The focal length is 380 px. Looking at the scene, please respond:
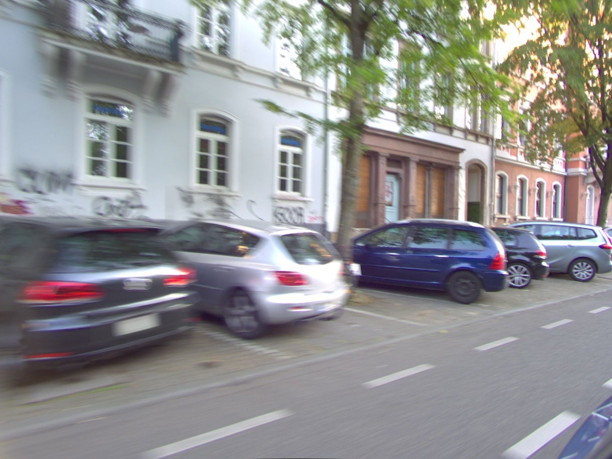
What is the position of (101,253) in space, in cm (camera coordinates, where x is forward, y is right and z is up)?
(344, -187, -21)

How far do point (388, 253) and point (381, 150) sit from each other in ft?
23.8

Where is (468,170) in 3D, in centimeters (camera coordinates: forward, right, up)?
(1804, 768, 268)

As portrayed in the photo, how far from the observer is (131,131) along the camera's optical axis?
30.9 ft

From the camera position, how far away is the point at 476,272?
7509 millimetres

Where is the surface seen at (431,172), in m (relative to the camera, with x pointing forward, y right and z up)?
(16.68, 5.49, 2.39)

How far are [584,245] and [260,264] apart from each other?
1069cm

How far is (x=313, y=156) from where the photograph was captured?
41.3 ft

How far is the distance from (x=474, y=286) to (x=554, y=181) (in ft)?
67.0

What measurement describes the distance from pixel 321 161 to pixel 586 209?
836 inches

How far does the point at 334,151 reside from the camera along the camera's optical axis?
830 centimetres

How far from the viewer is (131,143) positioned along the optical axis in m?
9.42

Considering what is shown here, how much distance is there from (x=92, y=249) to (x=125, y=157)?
671 centimetres

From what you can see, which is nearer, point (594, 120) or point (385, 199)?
point (385, 199)

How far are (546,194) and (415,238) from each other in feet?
64.1

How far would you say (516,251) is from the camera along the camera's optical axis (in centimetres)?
948

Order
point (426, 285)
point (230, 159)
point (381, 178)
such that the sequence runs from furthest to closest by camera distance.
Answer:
point (381, 178) > point (230, 159) > point (426, 285)

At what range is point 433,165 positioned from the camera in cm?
1666

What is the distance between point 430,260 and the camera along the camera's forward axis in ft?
25.2

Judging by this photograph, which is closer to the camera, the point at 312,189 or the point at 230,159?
the point at 230,159

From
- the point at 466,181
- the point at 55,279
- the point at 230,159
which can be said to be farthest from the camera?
the point at 466,181

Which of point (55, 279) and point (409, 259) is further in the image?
point (409, 259)

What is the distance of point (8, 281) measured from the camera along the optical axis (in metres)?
3.46
